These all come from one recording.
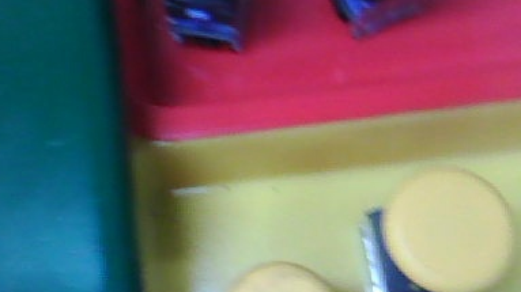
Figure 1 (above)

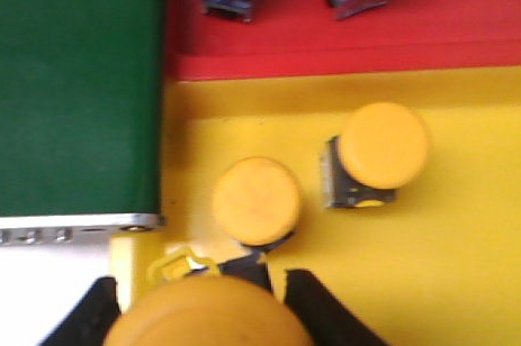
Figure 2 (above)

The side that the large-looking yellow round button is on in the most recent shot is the right.
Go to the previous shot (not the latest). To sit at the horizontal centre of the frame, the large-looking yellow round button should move left.
